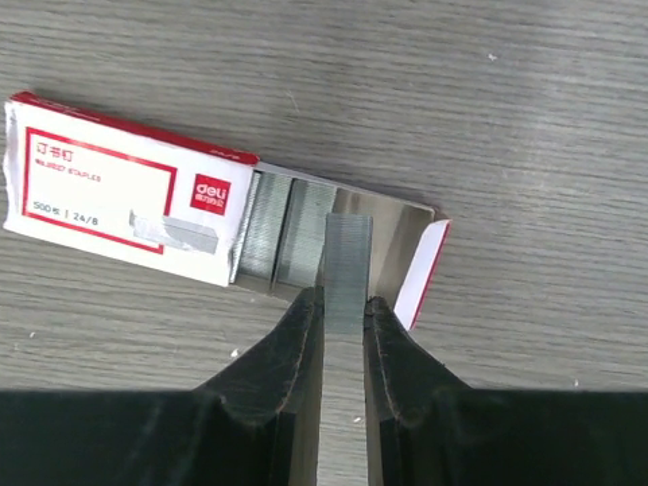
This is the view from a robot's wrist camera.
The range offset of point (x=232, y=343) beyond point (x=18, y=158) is 3.0 centimeters.
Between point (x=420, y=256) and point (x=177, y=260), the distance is 7.3 centimeters.
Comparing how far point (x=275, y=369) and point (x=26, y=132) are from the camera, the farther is point (x=26, y=132).
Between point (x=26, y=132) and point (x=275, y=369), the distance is 10.6 centimeters.
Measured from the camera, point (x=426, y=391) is 7.9 centimeters away.
